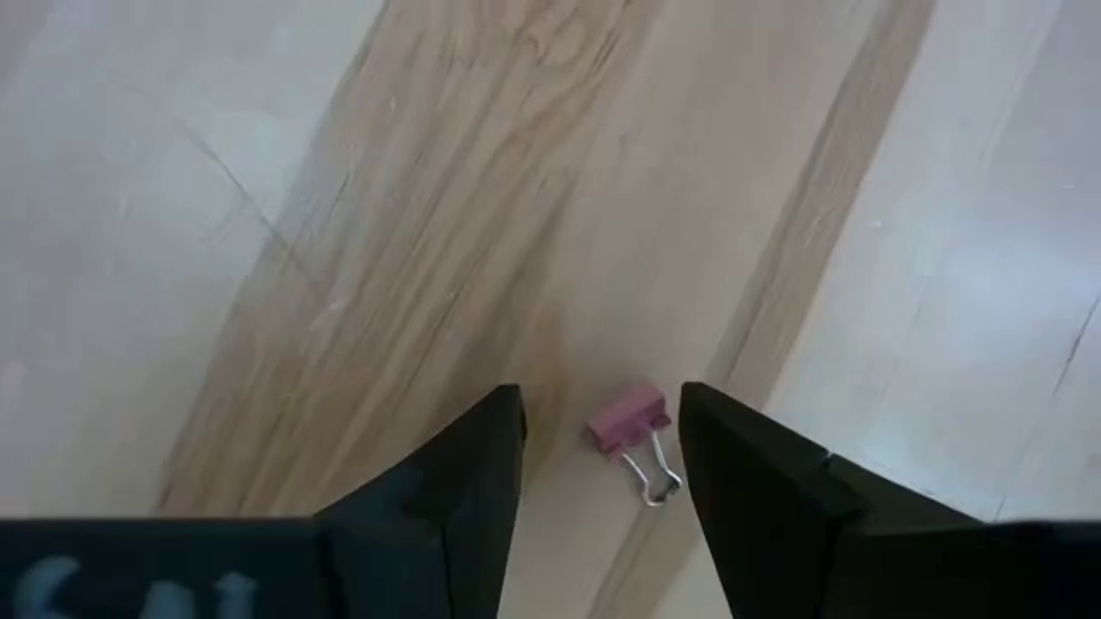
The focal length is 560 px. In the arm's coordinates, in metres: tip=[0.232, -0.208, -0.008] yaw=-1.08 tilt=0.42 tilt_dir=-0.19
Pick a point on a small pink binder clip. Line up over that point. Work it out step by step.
Small pink binder clip: pixel (628, 422)
Going straight down, the gripper lands at: (603, 410)
Offset right in the image: about 0.005 m
Offset up in the image: about -0.003 m
Image right, in the arm's axes = (cos(yaw), sin(yaw)) = (cos(-1.08), sin(-1.08)) = (0.471, -0.882)
Image up, in the arm's axes = (-sin(yaw), cos(yaw)) = (0.882, 0.471)
Move = offset right * image right + offset up * image up = 0.005 * (0.471, -0.882) + (-0.003) * (0.882, 0.471) = (0.000, -0.006) m
Goal = tip + move = (0.232, -0.208) + (0.000, -0.006) = (0.232, -0.214) m
Distance to move = sqrt(0.000^2 + (-0.006)^2) = 0.006 m
Lined up already (within 0.02 m)? 0.006 < 0.02, so yes
